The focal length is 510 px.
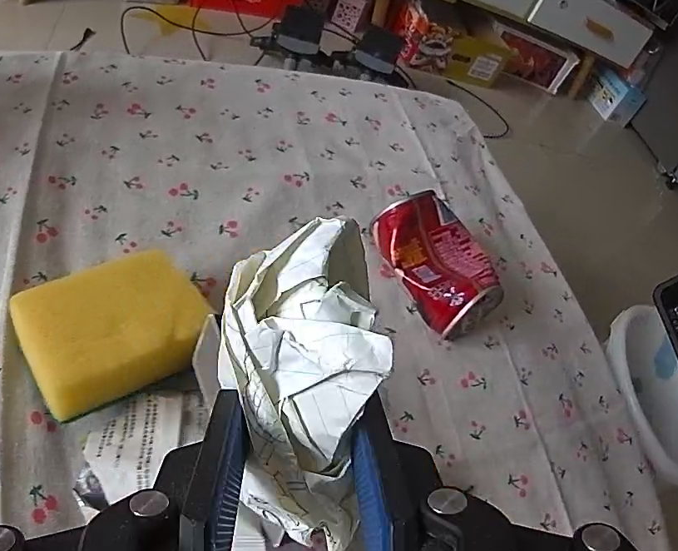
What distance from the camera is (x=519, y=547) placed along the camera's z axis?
69 millimetres

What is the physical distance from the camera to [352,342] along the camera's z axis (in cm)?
11.0

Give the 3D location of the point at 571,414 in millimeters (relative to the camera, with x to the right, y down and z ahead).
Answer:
(159, 94, 313)

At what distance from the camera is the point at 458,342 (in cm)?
31.5

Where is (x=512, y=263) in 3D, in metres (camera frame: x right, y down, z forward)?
(0.135, -0.009, 0.381)

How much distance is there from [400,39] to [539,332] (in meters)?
0.860

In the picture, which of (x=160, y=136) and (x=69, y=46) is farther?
(x=69, y=46)

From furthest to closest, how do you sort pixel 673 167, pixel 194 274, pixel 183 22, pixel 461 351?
pixel 673 167 > pixel 183 22 > pixel 461 351 > pixel 194 274

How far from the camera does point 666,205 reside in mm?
1440

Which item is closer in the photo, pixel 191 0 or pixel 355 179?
pixel 355 179

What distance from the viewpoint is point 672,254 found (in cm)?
125.3

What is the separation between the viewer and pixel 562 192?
116.5cm

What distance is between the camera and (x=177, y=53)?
37.01 inches

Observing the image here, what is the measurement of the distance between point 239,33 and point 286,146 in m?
0.831

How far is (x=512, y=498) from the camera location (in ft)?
0.857

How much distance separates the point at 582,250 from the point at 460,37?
61.5 centimetres

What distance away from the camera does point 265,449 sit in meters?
0.114

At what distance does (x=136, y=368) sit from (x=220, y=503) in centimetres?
14.0

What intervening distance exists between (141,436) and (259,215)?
164 mm

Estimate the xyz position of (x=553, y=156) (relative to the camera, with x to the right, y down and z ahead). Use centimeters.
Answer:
(58.2, -31.8, 126.5)

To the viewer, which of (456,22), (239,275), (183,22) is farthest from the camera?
(456,22)

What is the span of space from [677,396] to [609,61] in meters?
1.381

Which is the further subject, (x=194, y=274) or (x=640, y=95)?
(x=640, y=95)
